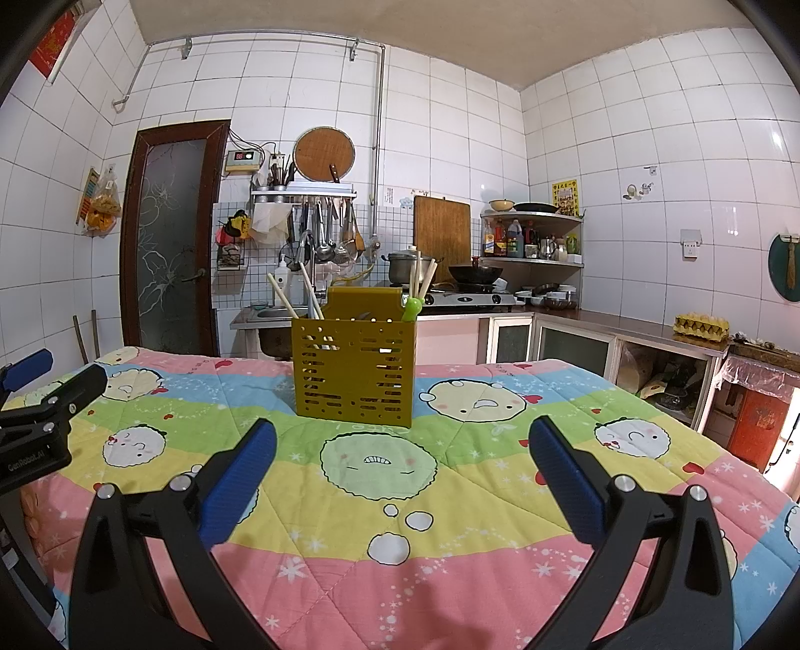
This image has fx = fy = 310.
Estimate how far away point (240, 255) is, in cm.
135.8
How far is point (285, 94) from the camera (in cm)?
139.9
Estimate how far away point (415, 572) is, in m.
0.152
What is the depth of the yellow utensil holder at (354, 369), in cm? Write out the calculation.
Actual span ≈ 15.1 cm
Opposite edges: (292, 355), (414, 357)
Span in the image = √((414 - 292)² + (357 - 355)²) = 122 px
Distance from the camera = focal length · actual span / span in the image = 310 · 15.1 / 122 = 38.4 cm
